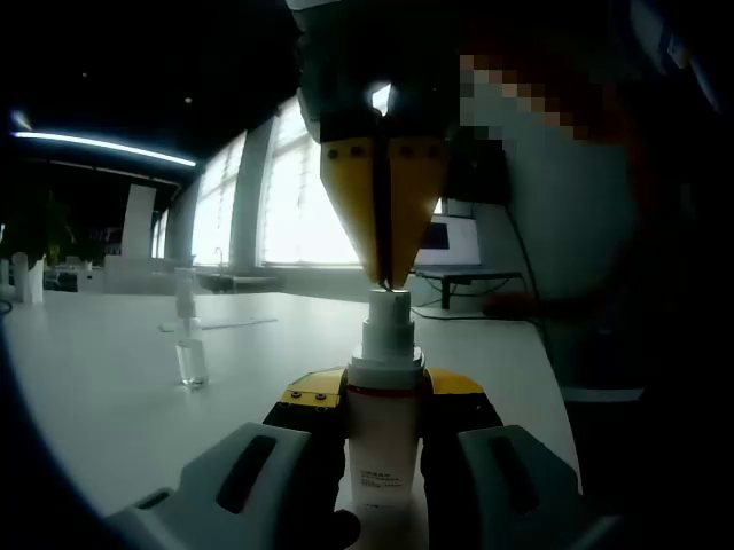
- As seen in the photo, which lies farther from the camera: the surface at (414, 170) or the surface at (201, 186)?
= surface at (201, 186)
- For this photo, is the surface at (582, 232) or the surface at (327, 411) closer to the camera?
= surface at (327, 411)
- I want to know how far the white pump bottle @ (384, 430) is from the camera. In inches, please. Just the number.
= 3.0
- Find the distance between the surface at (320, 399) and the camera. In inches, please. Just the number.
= 3.0
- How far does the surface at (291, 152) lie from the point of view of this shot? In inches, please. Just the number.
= 80.9
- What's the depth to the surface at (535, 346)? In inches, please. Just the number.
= 13.1
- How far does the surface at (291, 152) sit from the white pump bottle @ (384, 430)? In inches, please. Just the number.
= 94.8
